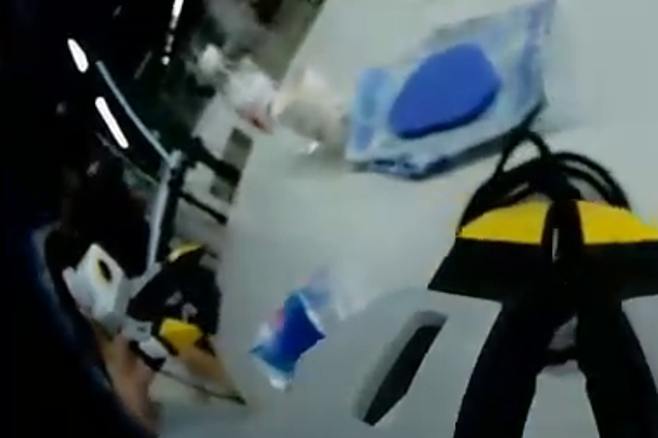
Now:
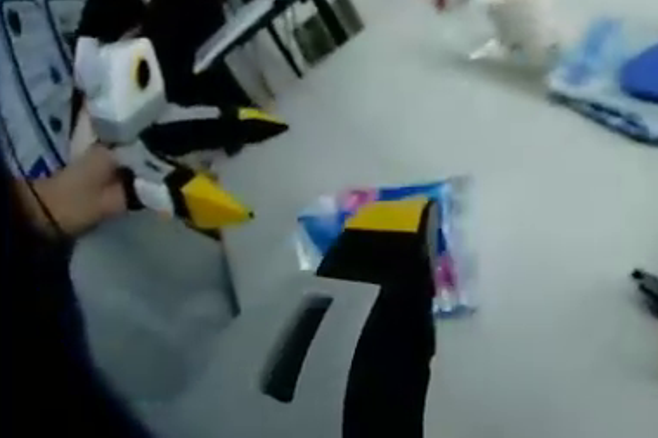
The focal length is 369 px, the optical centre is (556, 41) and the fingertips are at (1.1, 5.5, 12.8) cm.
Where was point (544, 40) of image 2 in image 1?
[334, 118]
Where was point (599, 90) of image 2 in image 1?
[379, 145]
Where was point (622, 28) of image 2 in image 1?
[389, 71]
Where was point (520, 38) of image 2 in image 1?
[317, 127]
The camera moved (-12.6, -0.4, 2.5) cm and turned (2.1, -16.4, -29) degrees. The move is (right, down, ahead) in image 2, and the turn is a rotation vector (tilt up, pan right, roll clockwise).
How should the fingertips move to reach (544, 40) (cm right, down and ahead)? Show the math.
In image 1: (334, 118)
Lens distortion: too large to triangulate
Estimated depth ~ 32.8 cm
Right of the camera = (x - centre x) * depth / focal length = (544 - 556) * 32.8 / 369 = -1.1 cm
Down from the camera = (y - centre y) * depth / focal length = (40 - 41) * 32.8 / 369 = -0.1 cm
From the fingertips = (right, down, depth) - fingertips = (-1.1, -0.1, 32.8) - (1.1, 5.5, 12.8) = (-2.2, -5.6, 20.0) cm
Between the fingers? no
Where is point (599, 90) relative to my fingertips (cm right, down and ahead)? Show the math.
In image 1: (379, 145)
Lens distortion: too large to triangulate
Estimated depth ~ 28.3 cm
Right of the camera ~ 3.4 cm
Down from the camera ~ 3.9 cm
From the fingertips = (right, down, depth) - fingertips = (3.4, 3.9, 28.3) - (1.1, 5.5, 12.8) = (2.3, -1.6, 15.5) cm
Between the fingers? no
